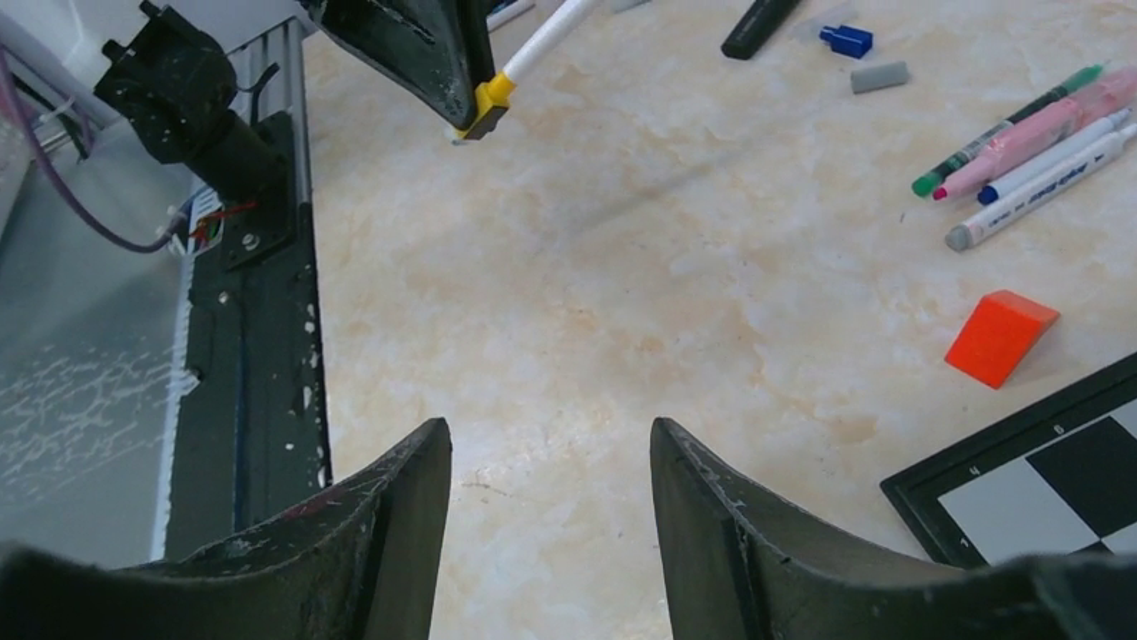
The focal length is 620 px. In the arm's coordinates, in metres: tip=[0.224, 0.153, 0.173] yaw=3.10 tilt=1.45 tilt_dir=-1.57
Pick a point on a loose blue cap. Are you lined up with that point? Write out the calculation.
Loose blue cap: at (844, 40)
Spot straight below the gripper: (670, 580)
Offset right in the image ≈ 0.147 m
Offset up in the image ≈ 0.319 m
Image right, in the arm's axes = (cos(yaw), sin(yaw)) = (cos(3.10), sin(3.10)) = (-0.999, 0.042)
Image up, in the arm's axes = (-sin(yaw), cos(yaw)) = (-0.042, -0.999)
Move = offset right × image right + offset up × image up = 0.147 × (-0.999, 0.042) + 0.319 × (-0.042, -0.999) = (-0.160, -0.313) m
Goal = tip + move = (0.224, 0.153) + (-0.160, -0.313) = (0.064, -0.160) m
Length of the move = √((-0.160)² + (-0.313)²) = 0.352 m
Lined up (within 0.02 m)? 0.352 ≥ 0.02, so no
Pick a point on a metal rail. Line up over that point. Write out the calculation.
Metal rail: at (247, 287)
Spot straight below the gripper: (670, 580)
Offset right in the image ≈ -0.322 m
Offset up in the image ≈ 0.248 m
Image right, in the arm's axes = (cos(yaw), sin(yaw)) = (cos(3.10), sin(3.10)) = (-0.999, 0.042)
Image up, in the arm's axes = (-sin(yaw), cos(yaw)) = (-0.042, -0.999)
Move = offset right × image right + offset up × image up = -0.322 × (-0.999, 0.042) + 0.248 × (-0.042, -0.999) = (0.311, -0.261) m
Goal = tip + move = (0.224, 0.153) + (0.311, -0.261) = (0.535, -0.108) m
Length of the move = √(0.311² + (-0.261)²) = 0.406 m
Lined up already (within 0.02 m)? 0.406 ≥ 0.02, so no
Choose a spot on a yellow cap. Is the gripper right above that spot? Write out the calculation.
Yellow cap: at (490, 103)
Spot straight below the gripper: (670, 580)
Offset right in the image ≈ -0.035 m
Offset up in the image ≈ 0.164 m
Image right, in the arm's axes = (cos(yaw), sin(yaw)) = (cos(3.10), sin(3.10)) = (-0.999, 0.042)
Image up, in the arm's axes = (-sin(yaw), cos(yaw)) = (-0.042, -0.999)
Move = offset right × image right + offset up × image up = -0.035 × (-0.999, 0.042) + 0.164 × (-0.042, -0.999) = (0.028, -0.165) m
Goal = tip + move = (0.224, 0.153) + (0.028, -0.165) = (0.252, -0.012) m
Length of the move = √(0.028² + (-0.165)²) = 0.167 m
Lined up (within 0.02 m)? 0.167 ≥ 0.02, so no
